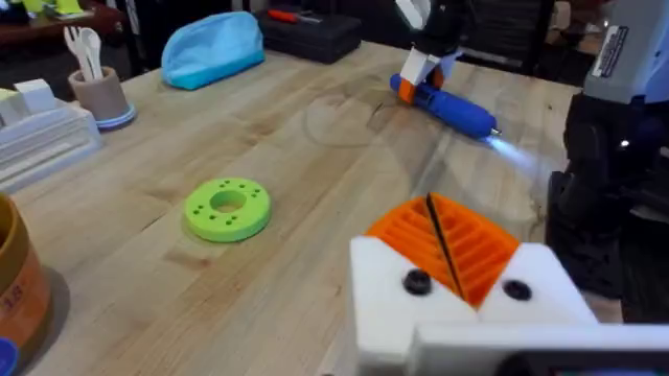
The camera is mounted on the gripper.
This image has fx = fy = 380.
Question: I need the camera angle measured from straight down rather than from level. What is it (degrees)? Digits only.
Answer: 53

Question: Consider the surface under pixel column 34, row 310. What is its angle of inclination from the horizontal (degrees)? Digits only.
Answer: 85

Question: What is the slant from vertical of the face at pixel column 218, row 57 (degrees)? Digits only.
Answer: 40

